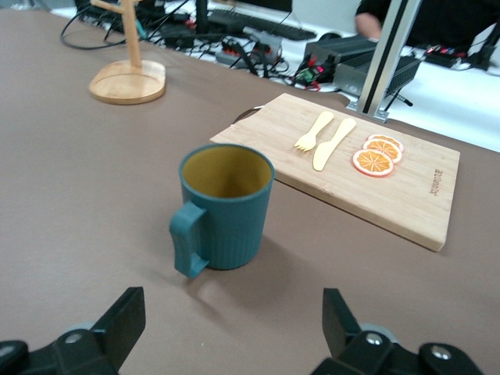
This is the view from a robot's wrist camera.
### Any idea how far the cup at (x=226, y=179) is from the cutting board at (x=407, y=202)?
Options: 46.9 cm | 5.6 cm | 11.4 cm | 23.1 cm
23.1 cm

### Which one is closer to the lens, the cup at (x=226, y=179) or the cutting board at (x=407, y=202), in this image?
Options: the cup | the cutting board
the cup

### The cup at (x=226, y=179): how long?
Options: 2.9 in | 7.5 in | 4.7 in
4.7 in

